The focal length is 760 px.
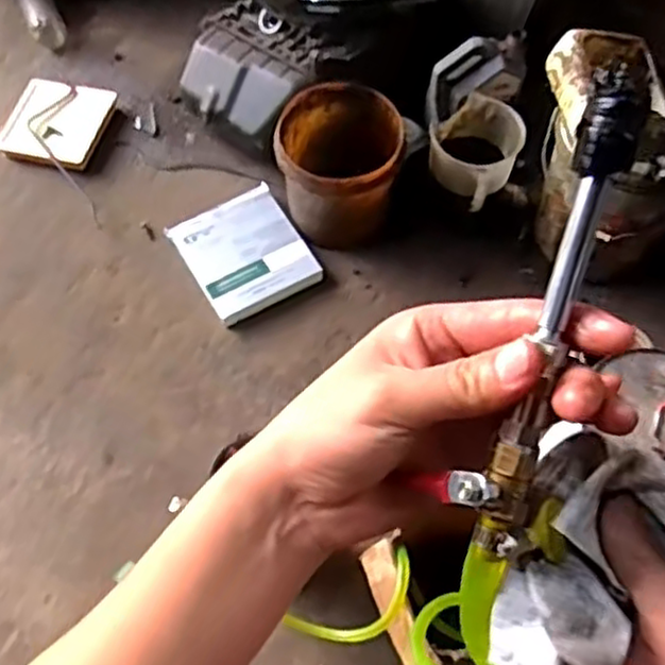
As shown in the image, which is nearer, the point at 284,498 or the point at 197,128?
the point at 284,498

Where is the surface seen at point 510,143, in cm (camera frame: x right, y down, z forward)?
(36.6, -38.5, 162.3)

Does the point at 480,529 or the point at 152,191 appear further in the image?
the point at 152,191

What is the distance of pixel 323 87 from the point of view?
5.476 ft

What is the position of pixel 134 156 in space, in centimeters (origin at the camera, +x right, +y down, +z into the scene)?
(-48.1, -42.2, 188.7)

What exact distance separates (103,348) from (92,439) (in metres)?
0.20

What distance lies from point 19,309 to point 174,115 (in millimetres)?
626

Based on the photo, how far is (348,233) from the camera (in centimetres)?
168.7

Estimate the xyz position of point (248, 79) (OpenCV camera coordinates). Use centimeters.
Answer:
(-19.1, -56.6, 177.3)

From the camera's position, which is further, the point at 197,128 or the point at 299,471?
the point at 197,128

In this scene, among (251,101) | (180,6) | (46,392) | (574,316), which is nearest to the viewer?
(574,316)

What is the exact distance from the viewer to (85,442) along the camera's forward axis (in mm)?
1575

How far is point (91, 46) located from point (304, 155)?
752 millimetres

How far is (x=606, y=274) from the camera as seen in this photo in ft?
5.54

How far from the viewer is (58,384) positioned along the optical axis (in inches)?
63.55

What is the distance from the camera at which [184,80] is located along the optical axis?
184.8 cm

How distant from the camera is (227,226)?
1.77 m

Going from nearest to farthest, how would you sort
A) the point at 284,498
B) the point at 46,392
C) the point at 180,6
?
the point at 284,498, the point at 46,392, the point at 180,6

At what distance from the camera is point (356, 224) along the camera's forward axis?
167.3 centimetres

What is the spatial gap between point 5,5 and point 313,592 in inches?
71.16

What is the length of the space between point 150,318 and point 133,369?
0.405 ft

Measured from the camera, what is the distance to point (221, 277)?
5.603 ft

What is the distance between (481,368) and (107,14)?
6.777 ft
